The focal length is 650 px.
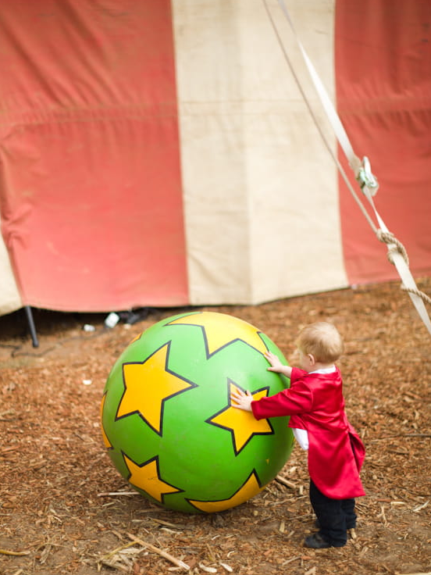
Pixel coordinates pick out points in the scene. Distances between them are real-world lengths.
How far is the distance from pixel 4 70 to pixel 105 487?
4.05 m

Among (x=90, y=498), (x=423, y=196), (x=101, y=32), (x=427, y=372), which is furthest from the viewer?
(x=423, y=196)

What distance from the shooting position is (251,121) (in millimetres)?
6589

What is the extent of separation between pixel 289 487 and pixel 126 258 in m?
3.54

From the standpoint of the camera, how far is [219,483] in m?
2.95

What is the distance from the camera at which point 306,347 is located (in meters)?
2.98

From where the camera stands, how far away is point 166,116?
254 inches

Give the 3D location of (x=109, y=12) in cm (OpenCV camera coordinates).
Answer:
(-100, -259, 618)

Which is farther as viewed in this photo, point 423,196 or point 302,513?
point 423,196

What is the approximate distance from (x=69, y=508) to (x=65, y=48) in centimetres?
437

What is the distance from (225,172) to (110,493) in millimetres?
3894

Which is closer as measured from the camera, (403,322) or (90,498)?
(90,498)

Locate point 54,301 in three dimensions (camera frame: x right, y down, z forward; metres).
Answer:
(-1.54, 0.14, 6.22)

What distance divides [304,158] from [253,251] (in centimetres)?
114

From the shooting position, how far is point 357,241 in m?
7.30

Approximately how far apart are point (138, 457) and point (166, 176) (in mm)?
4068

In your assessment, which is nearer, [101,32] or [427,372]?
[427,372]

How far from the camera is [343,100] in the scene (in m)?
7.00

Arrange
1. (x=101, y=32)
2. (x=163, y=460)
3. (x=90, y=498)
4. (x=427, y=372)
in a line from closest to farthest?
(x=163, y=460)
(x=90, y=498)
(x=427, y=372)
(x=101, y=32)

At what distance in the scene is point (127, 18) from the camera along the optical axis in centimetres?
624

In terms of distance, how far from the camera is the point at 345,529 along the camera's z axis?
304 centimetres

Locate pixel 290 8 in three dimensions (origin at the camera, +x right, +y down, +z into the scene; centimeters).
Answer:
(76, -281, 662)

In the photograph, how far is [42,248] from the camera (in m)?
6.26
